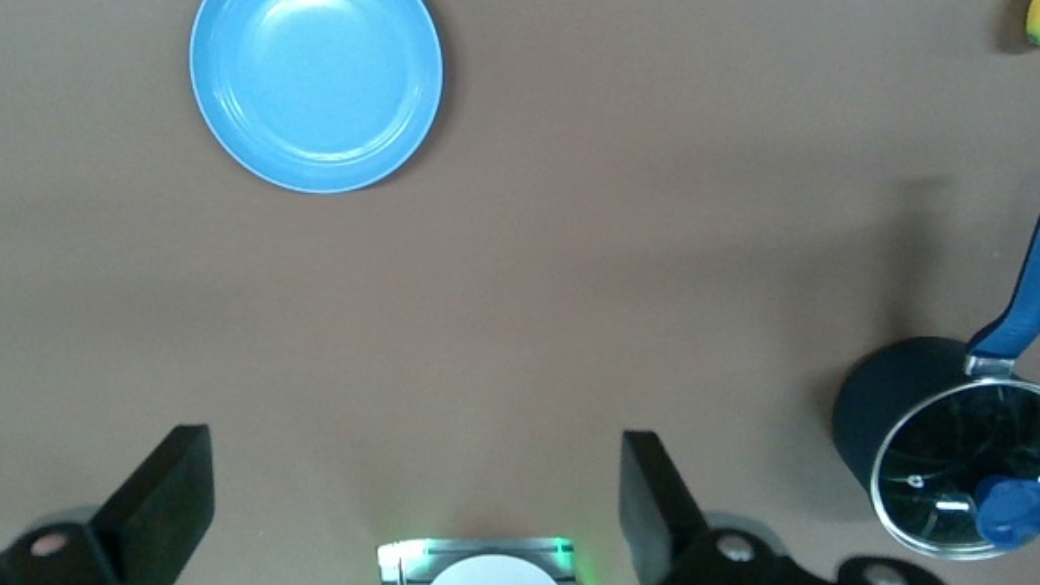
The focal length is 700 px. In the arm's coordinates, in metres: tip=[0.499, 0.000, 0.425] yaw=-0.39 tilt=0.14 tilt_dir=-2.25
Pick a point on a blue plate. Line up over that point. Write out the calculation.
Blue plate: pixel (317, 69)
Where the gripper would land: (471, 136)
Error right in the image ≈ -0.123 m
Error up in the image ≈ 0.057 m
Image right, in the arm's axes = (cos(yaw), sin(yaw)) = (cos(-0.39), sin(-0.39)) = (0.925, -0.380)
Image up, in the arm's axes = (-sin(yaw), cos(yaw)) = (0.380, 0.925)
Move = error right * image right + error up * image up = -0.123 * (0.925, -0.380) + 0.057 * (0.380, 0.925) = (-0.092, 0.099) m
Target = tip + move = (0.499, 0.000) + (-0.092, 0.099) = (0.407, 0.099) m
Distance to move = sqrt((-0.092)^2 + 0.099^2) = 0.135 m
Lined up before moving (within 0.02 m)? 0.135 >= 0.02, so no
